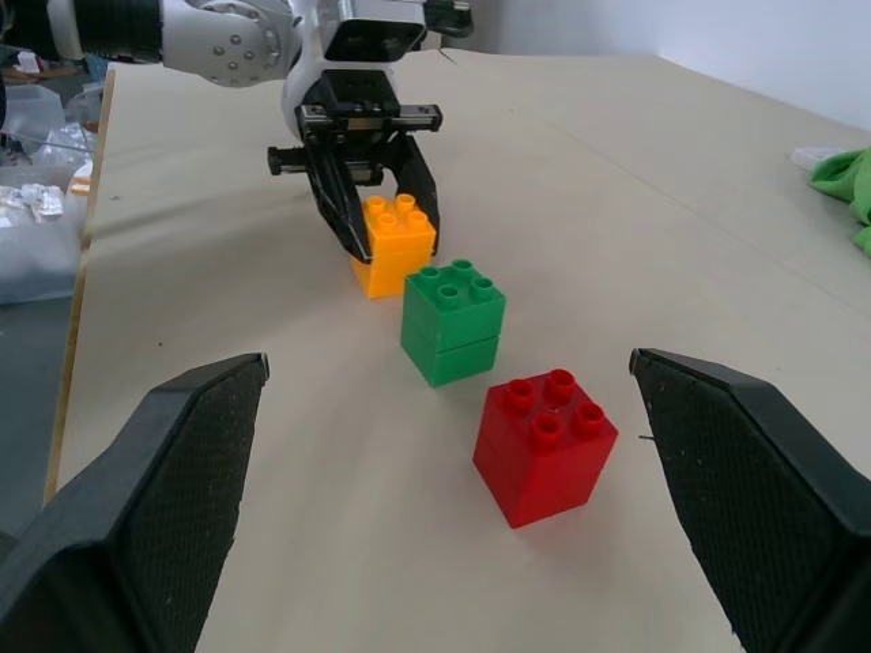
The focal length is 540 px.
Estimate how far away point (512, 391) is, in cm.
17.6
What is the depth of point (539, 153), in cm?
47.2
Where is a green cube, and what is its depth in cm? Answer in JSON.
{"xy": [455, 306], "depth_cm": 21.5}
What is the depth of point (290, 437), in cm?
20.5
